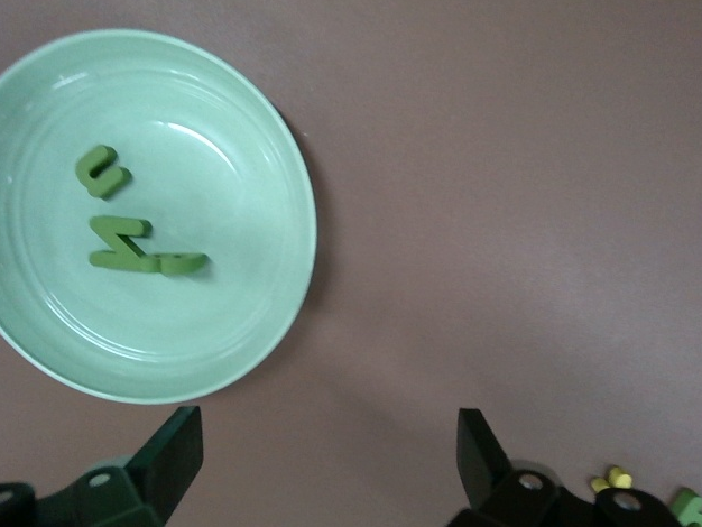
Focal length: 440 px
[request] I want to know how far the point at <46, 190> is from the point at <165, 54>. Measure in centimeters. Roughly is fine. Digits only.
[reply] 11
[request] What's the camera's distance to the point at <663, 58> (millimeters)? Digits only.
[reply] 235
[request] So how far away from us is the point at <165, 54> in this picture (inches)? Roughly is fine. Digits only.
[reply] 9
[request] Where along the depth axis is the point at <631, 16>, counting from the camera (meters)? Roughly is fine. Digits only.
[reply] 0.23
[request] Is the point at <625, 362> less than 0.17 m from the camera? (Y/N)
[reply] N
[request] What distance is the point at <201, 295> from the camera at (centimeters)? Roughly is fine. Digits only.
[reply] 26
